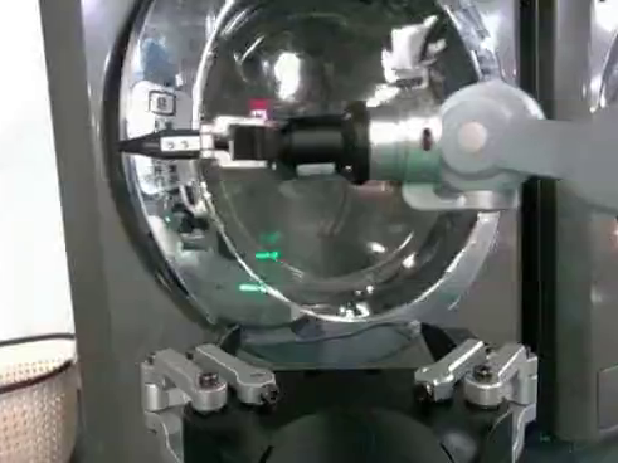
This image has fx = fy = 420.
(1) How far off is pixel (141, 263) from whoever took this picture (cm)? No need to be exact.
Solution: The camera is 45 centimeters from pixel (141, 263).
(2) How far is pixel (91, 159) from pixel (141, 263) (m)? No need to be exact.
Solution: Roughly 0.12 meters.
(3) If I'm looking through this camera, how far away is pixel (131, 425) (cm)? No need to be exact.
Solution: 46 centimeters.
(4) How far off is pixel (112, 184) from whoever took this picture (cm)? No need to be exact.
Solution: It's about 44 centimeters away.
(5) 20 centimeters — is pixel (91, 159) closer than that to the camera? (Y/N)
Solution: N.
